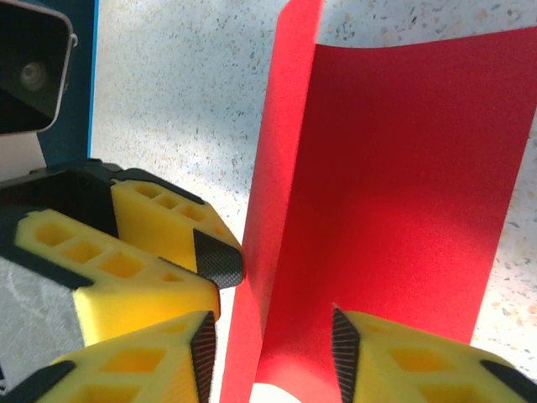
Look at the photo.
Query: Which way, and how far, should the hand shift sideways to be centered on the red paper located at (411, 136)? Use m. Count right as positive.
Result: +0.056
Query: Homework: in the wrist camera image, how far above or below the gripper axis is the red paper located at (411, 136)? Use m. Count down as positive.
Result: -0.038
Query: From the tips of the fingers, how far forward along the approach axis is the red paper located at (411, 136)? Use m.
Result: 0.063
